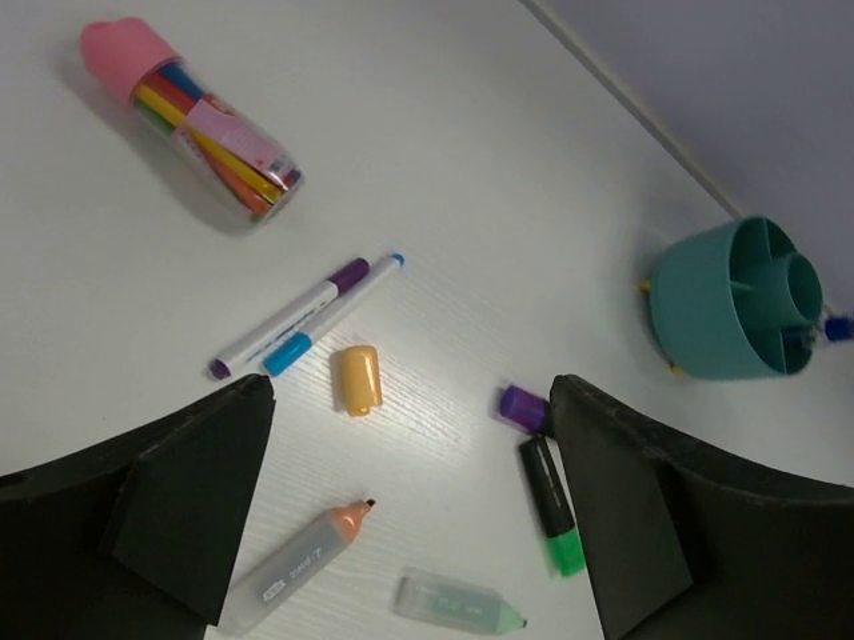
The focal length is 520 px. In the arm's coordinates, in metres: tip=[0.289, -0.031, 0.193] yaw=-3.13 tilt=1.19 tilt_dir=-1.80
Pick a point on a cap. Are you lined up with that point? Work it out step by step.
Cap: pixel (123, 50)
Going straight down, the gripper lands at: (259, 419)
Gap right in the image ≈ -0.091 m
Gap up in the image ≈ 0.185 m
Image right, in the arm's axes = (cos(yaw), sin(yaw)) = (cos(-3.13), sin(-3.13)) = (-1.000, -0.012)
Image up, in the arm's axes = (-sin(yaw), cos(yaw)) = (0.012, -1.000)
Move = gap right × image right + gap up × image up = -0.091 × (-1.000, -0.012) + 0.185 × (0.012, -1.000) = (0.093, -0.184) m
Target = tip + move = (0.289, -0.031) + (0.093, -0.184) = (0.382, -0.215) m
Distance to move = √(0.093² + (-0.184)²) = 0.206 m
Lined up (within 0.02 m)? 0.206 ≥ 0.02, so no
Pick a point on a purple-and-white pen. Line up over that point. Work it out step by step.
Purple-and-white pen: pixel (280, 326)
Going straight down, the gripper lands at: (259, 419)
Gap right in the image ≈ 0.007 m
Gap up in the image ≈ 0.055 m
Image right, in the arm's axes = (cos(yaw), sin(yaw)) = (cos(-3.13), sin(-3.13)) = (-1.000, -0.012)
Image up, in the arm's axes = (-sin(yaw), cos(yaw)) = (0.012, -1.000)
Move = gap right × image right + gap up × image up = 0.007 × (-1.000, -0.012) + 0.055 × (0.012, -1.000) = (-0.006, -0.055) m
Target = tip + move = (0.289, -0.031) + (-0.006, -0.055) = (0.283, -0.086) m
Distance to move = √((-0.006)² + (-0.055)²) = 0.055 m
Lined up already (within 0.02 m)? 0.055 ≥ 0.02, so no
